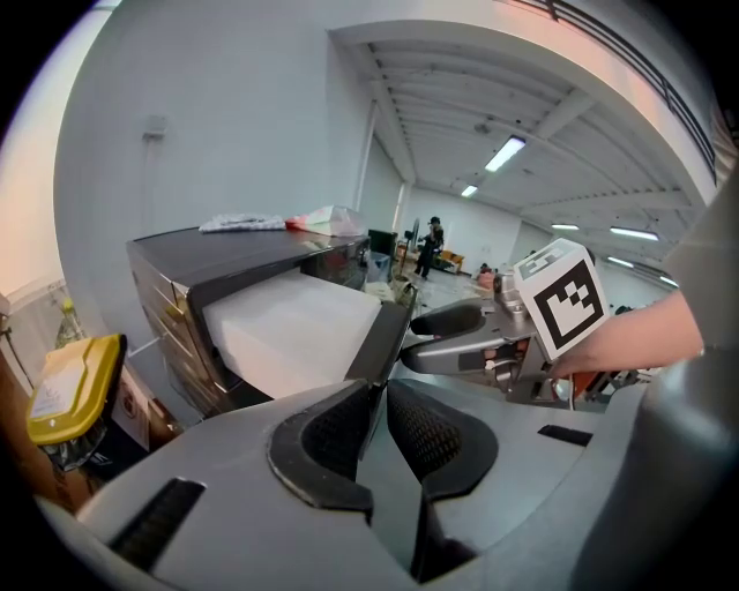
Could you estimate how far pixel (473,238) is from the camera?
Roughly 4.806 m.
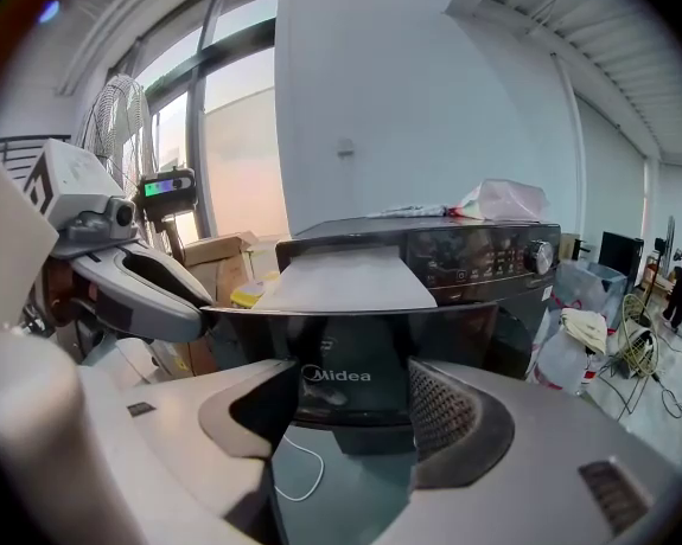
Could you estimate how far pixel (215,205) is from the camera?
Roughly 1.419 m.
